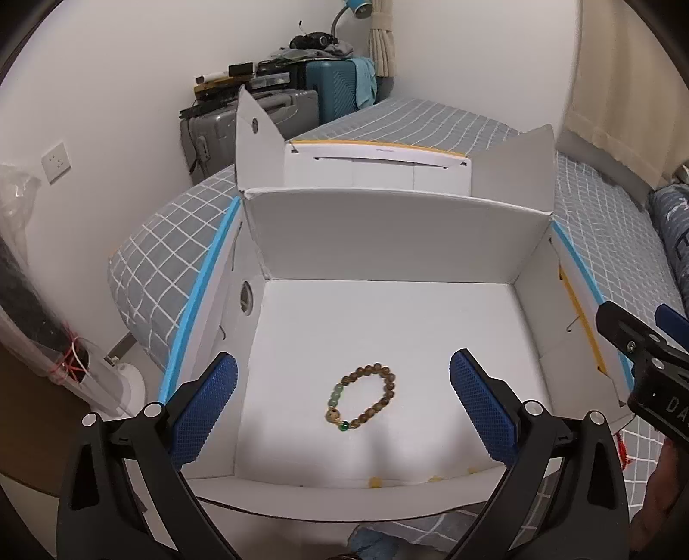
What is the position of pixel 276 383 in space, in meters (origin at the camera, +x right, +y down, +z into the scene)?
(-0.062, 0.094, 0.231)

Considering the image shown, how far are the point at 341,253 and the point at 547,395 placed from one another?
0.942 ft

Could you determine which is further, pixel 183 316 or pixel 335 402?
pixel 335 402

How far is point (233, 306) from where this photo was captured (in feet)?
0.698

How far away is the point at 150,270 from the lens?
32.1cm

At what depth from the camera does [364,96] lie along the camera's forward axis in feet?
3.141

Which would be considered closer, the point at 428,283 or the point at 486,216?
the point at 486,216

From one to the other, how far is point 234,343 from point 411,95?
1.361m

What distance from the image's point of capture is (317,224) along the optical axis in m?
0.249

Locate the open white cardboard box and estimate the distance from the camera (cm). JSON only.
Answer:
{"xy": [387, 241], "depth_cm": 26.4}

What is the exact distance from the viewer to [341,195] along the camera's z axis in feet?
0.738

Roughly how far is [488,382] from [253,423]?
20.4cm

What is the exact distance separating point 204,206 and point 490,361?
0.491 meters

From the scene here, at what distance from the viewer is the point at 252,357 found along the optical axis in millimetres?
246

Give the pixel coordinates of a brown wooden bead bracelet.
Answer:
(389, 384)

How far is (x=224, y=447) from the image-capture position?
168 mm

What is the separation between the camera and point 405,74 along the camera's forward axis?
97.2 cm

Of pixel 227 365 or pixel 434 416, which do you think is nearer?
pixel 227 365

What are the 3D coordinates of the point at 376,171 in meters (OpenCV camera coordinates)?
(0.059, -0.194, 0.430)
